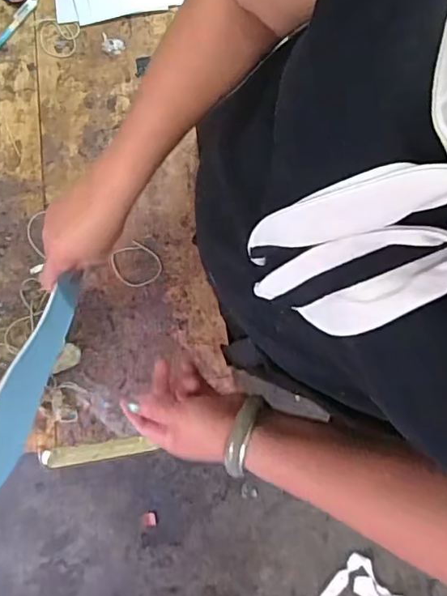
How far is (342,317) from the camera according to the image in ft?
0.779

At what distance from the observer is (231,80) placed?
401mm

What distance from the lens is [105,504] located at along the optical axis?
4.567ft

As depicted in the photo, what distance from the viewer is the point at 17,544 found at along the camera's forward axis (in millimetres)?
1356

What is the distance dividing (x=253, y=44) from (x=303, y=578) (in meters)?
1.339

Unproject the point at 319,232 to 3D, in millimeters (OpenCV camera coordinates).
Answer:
(40, -32, 226)

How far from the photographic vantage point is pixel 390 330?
224 millimetres

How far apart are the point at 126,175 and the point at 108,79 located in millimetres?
336

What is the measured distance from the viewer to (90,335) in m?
0.702

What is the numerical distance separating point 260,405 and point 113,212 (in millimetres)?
221

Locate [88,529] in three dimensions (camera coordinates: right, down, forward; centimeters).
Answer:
(-33.4, 49.4, 137.7)

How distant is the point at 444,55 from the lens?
17.3 cm

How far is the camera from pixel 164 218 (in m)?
0.702

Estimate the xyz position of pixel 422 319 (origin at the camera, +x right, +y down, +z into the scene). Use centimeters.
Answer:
(7.3, 0.2, 21.6)

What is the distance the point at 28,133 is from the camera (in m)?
0.677
